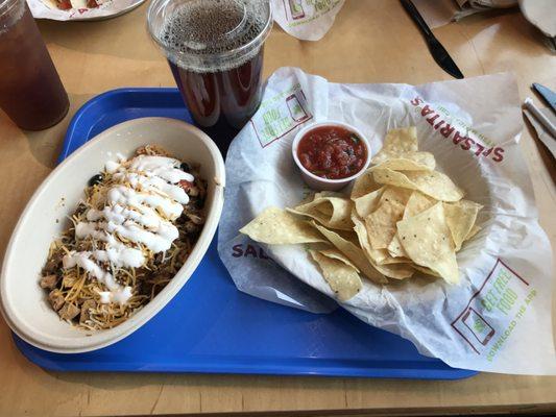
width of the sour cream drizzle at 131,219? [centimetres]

Approximately 6.2 centimetres

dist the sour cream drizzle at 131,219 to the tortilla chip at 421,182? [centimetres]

Approximately 25.2 centimetres

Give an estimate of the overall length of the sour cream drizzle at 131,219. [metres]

Approximately 0.129 metres

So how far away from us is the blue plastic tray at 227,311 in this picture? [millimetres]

Approximately 562 millimetres

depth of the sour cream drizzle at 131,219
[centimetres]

Approximately 53.5 centimetres

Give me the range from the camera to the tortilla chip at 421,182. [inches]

Approximately 23.4 inches

